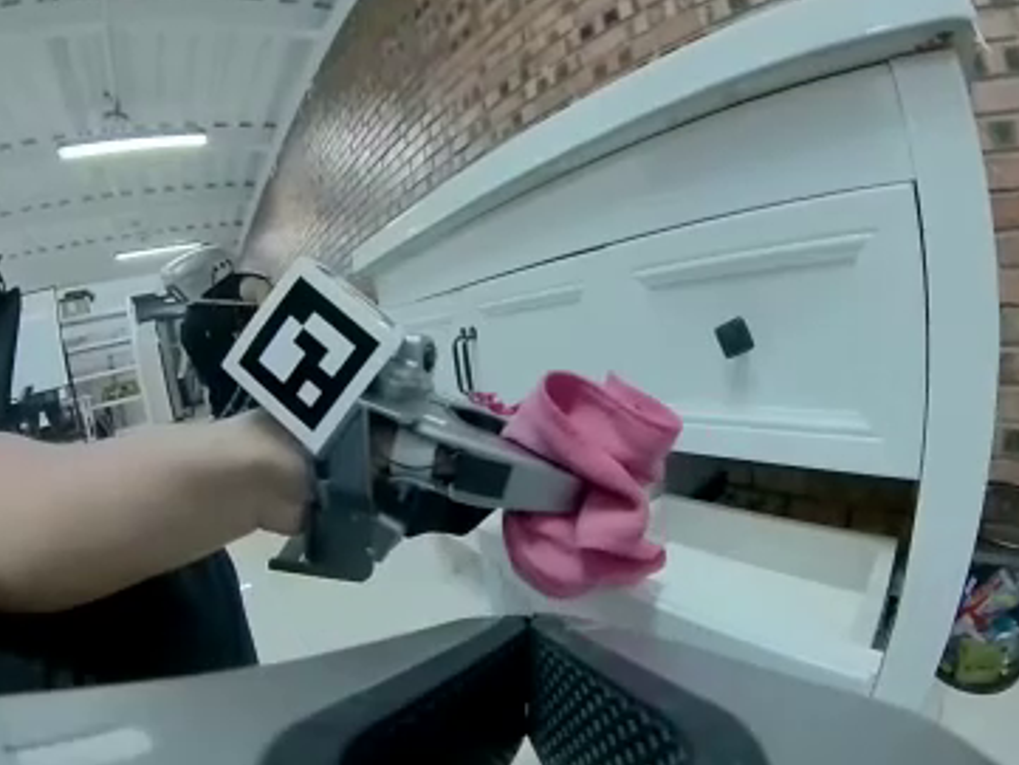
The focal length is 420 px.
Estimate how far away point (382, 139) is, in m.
1.618
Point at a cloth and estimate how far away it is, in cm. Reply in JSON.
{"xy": [588, 475], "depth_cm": 20.9}
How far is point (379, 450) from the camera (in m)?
0.197
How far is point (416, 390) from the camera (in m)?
0.224
